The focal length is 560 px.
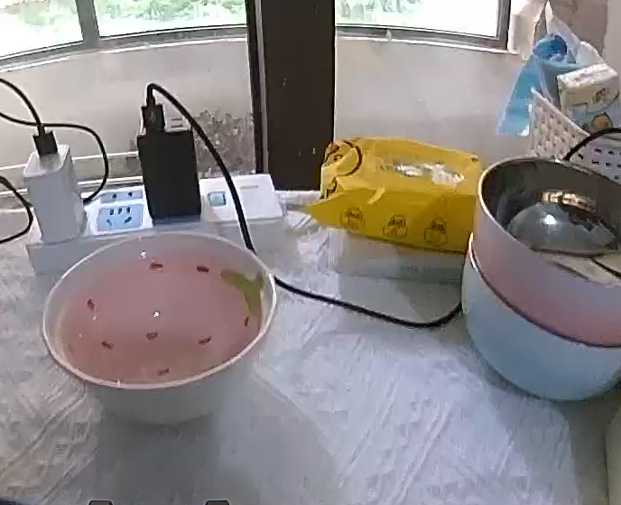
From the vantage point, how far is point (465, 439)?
0.918 feet

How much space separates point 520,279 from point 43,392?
0.27 m

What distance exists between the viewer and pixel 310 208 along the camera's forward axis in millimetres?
366

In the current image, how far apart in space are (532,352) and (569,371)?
0.074 ft

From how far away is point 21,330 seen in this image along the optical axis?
0.33 m

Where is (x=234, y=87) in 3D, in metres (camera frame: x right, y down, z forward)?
(-0.226, -0.554, 1.793)

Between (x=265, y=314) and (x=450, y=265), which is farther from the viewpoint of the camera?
(x=450, y=265)

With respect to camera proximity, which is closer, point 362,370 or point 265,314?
point 265,314

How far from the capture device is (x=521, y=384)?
0.951 ft

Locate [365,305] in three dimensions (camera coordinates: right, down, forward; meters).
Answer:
(0.036, 0.033, 0.361)

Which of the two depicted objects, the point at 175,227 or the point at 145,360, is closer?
the point at 145,360

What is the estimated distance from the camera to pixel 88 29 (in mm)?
1721

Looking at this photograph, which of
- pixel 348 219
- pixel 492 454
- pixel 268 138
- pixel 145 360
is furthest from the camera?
pixel 268 138

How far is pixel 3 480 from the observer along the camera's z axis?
0.23 meters

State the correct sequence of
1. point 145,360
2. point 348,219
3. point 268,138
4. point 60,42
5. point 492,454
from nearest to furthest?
point 492,454
point 145,360
point 348,219
point 268,138
point 60,42

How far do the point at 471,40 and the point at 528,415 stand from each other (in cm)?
201.7

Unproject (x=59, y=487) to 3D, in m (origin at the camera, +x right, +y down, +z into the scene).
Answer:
(-0.123, 0.116, 0.237)

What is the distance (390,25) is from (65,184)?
1927mm

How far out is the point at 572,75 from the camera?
34.9 centimetres

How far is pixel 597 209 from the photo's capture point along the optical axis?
0.30 metres

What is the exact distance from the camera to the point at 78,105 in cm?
170.7

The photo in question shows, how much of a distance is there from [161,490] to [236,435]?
4.9 centimetres

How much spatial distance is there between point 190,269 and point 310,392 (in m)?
0.10
